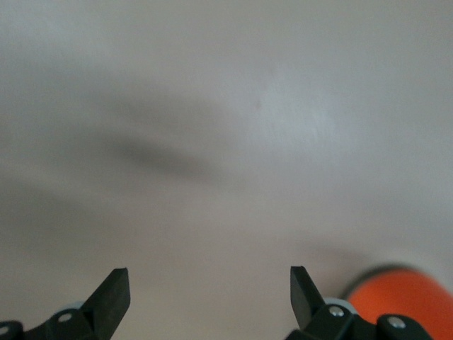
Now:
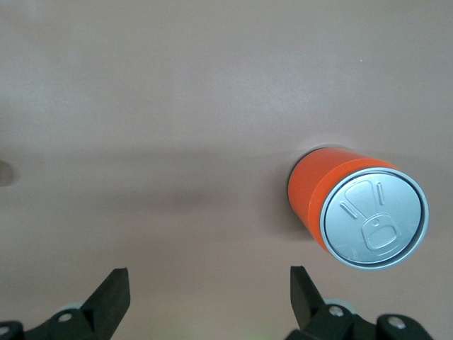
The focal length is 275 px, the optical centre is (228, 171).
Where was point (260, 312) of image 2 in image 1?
out of view
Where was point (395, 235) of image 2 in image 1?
out of view
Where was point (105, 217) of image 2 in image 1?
[73, 251]
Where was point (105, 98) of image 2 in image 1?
[144, 85]
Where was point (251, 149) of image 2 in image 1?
[319, 235]
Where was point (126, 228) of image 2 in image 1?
[100, 275]
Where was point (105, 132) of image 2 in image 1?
[122, 135]
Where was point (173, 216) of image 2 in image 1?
[175, 282]
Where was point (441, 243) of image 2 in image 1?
out of view
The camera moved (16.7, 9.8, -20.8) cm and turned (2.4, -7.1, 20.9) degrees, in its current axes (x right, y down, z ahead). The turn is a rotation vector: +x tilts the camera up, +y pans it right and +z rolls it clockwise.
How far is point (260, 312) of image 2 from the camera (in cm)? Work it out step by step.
In image 1: out of view, so can't triangulate
Depth by eye ≈ 68.4 cm
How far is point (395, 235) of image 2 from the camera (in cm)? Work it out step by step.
In image 1: out of view, so can't triangulate
Depth by eye ≈ 41.9 cm
